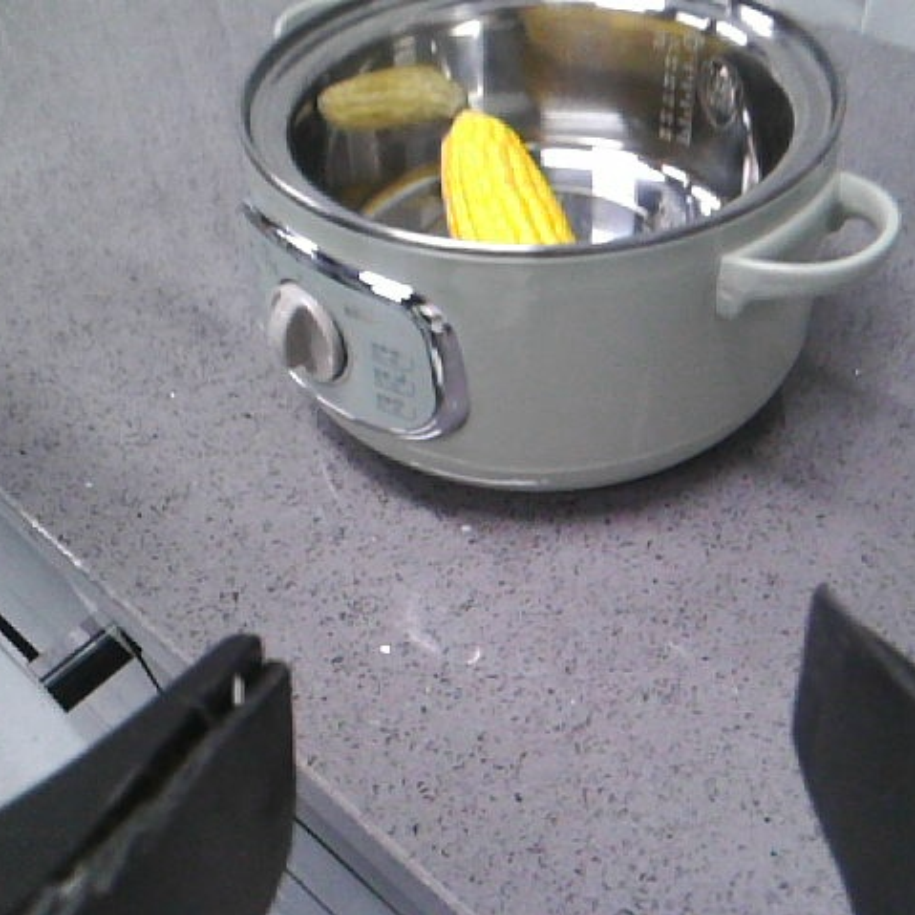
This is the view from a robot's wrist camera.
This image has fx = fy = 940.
If the camera pans right, does the round knob leave the frame earlier or later than whatever is at the centre right now? Earlier.
Camera's view: is leftward or rightward the way to push the corn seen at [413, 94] so it ends up touching the pot handle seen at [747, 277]? Rightward.
If a line-scan sensor read this frame column by column starting from the left edge, which would it capture first, the round knob or the pot handle? The round knob.
